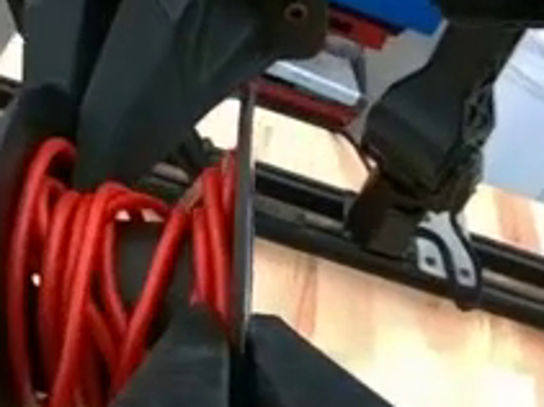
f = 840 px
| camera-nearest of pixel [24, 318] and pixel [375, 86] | pixel [24, 318] |
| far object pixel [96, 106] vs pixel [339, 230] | pixel [339, 230] |
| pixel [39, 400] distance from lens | 112 millimetres |
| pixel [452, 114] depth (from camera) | 611 millimetres |
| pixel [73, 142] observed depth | 129 millimetres |
